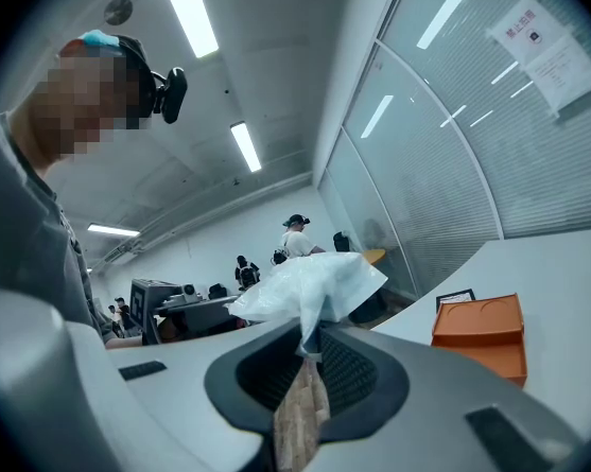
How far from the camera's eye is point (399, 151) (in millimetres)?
1105

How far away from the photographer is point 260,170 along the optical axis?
373.3 centimetres

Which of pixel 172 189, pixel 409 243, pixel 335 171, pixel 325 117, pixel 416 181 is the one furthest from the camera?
pixel 172 189

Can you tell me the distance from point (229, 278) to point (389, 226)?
3.745m

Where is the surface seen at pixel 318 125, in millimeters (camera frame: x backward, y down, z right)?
(-2289, -1792, 349)

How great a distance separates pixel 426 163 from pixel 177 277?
542.3cm

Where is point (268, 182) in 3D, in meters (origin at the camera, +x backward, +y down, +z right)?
(-4.072, -1.383, -0.701)

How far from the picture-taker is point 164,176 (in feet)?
9.561

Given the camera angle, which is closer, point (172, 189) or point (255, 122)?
point (255, 122)

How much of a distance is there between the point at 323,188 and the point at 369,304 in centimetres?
258.7

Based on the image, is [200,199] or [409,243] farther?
[200,199]

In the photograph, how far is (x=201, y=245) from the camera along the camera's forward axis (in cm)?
396.4

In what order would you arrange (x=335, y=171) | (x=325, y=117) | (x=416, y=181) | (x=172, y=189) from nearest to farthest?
(x=416, y=181) < (x=325, y=117) < (x=335, y=171) < (x=172, y=189)

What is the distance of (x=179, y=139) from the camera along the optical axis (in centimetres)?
231.5

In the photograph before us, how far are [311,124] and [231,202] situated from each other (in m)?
2.347

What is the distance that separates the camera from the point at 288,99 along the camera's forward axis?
7.724 ft

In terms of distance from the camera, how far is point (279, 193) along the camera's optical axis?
4089 mm

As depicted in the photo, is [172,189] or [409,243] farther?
[172,189]

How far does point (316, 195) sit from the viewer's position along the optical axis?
4.060 meters

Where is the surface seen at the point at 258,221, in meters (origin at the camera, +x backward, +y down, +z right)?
(-4.010, -0.376, -0.940)

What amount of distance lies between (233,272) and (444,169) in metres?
4.254

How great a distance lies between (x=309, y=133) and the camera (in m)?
2.817

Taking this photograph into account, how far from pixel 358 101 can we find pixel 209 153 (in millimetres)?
2951
